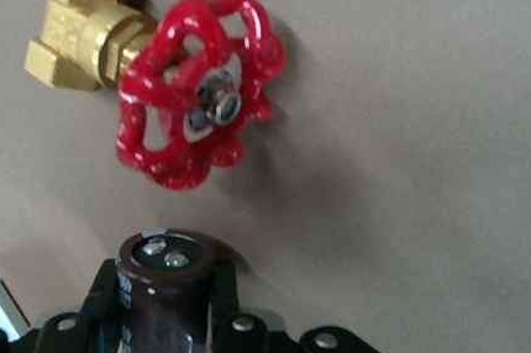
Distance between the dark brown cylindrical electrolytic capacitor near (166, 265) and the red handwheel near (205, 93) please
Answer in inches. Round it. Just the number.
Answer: 2
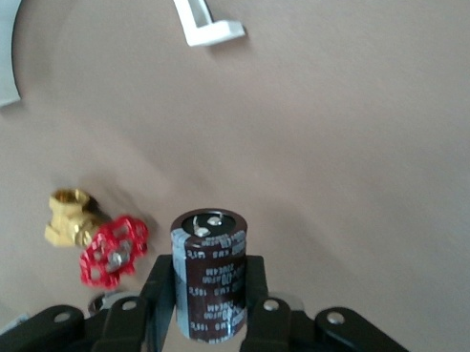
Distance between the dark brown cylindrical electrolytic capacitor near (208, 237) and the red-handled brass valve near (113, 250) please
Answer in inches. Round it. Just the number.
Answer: 4
